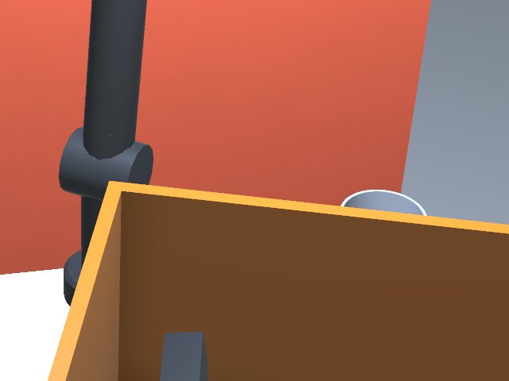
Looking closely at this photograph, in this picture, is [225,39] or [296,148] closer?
[225,39]

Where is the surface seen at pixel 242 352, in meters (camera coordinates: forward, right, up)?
(1.261, -0.010, -0.143)

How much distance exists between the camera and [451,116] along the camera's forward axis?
3.175 metres

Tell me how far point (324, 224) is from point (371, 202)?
26.8 centimetres

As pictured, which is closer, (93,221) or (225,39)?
(93,221)

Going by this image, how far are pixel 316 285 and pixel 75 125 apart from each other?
51.6 cm

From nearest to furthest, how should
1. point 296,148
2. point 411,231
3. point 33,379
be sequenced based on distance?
point 411,231 → point 33,379 → point 296,148

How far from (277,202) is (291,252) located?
0.156 ft

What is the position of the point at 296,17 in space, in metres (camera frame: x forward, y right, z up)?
(1.618, 0.047, 0.196)

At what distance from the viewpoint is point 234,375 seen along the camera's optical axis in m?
1.278

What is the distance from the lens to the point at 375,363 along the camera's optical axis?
4.113 ft

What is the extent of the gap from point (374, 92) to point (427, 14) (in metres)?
0.114

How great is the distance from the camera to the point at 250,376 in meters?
1.276

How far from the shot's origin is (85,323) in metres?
1.051

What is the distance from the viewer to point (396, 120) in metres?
1.740

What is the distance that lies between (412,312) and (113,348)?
258 mm

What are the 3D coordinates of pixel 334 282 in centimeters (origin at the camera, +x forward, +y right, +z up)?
(120.5, 6.7, -7.7)

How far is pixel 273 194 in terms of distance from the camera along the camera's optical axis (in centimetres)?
176.0

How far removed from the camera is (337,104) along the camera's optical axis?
67.08 inches

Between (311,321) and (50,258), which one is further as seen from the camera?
(50,258)

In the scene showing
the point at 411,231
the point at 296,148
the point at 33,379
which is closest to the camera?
the point at 411,231

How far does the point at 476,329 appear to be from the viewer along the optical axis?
4.005ft

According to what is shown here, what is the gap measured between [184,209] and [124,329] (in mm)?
146
